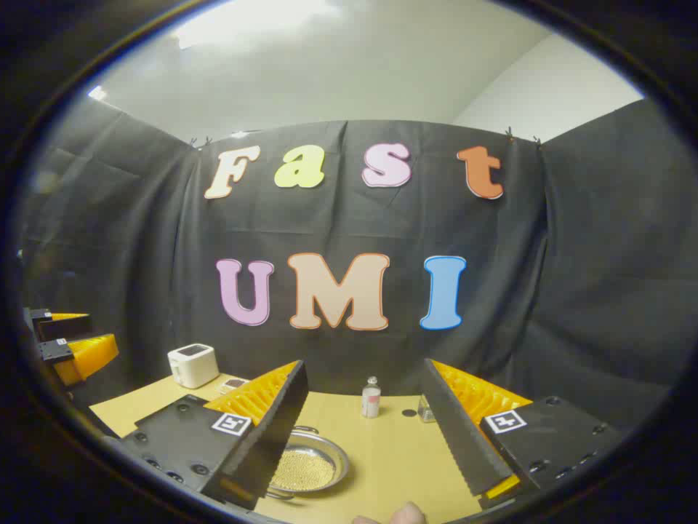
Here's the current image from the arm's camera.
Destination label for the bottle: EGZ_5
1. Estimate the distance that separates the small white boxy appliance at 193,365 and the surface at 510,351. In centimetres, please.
126.1
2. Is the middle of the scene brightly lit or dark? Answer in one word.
Bright
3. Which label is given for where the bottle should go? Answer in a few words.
EGZ_5
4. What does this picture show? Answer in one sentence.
A fisheye view over a gripper's black and yellow jaws shows a light wooden table with a metal pan, a small bottle and a white boxy appliance, in front of a black curtain with colourful letters.
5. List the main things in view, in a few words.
Gripper jaws, metal pan, small bottle, white appliance, table, curtain, colourful letters
